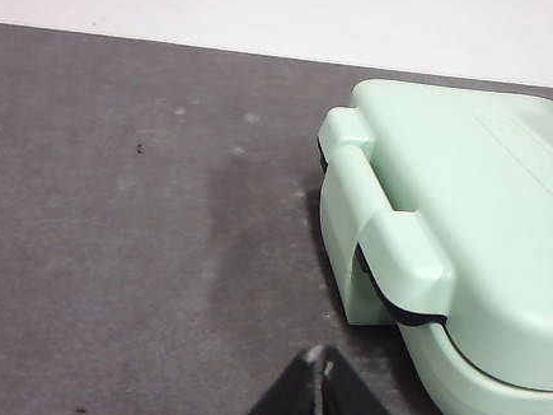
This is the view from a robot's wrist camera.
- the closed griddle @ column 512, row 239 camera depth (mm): 239
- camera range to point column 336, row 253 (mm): 326
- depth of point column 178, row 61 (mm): 645
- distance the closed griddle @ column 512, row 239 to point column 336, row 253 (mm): 111
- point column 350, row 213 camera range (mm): 293
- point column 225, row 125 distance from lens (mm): 516
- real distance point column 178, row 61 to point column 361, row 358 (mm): 450
